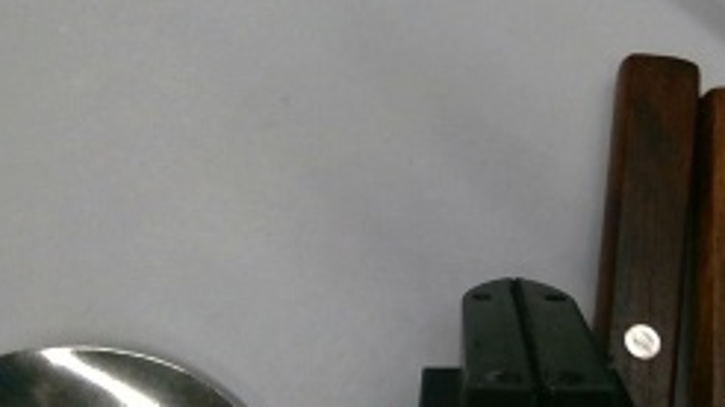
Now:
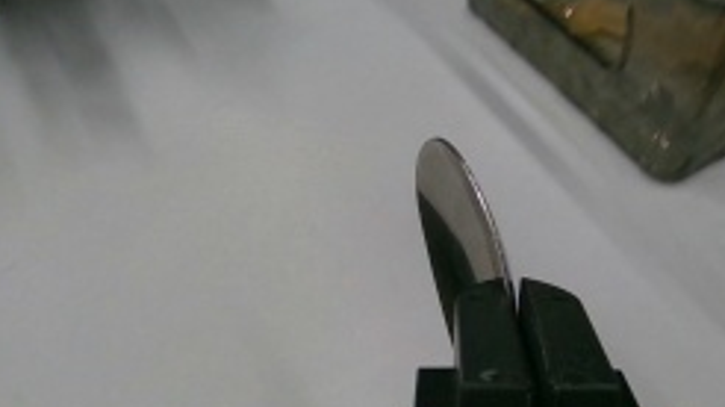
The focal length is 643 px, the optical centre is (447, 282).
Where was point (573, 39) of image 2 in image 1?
out of view
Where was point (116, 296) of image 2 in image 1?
out of view
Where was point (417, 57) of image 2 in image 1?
out of view
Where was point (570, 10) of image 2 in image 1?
out of view
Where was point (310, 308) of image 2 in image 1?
out of view
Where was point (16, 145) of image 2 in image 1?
out of view
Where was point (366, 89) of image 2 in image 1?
out of view
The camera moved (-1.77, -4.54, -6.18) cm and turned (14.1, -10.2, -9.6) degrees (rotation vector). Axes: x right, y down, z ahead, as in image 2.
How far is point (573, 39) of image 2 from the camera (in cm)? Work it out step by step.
Match in image 1: out of view, so can't triangulate
Estimated depth ≈ 25.4 cm
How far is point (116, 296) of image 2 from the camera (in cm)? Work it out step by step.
Match in image 1: out of view, so can't triangulate
Estimated depth ≈ 22.8 cm
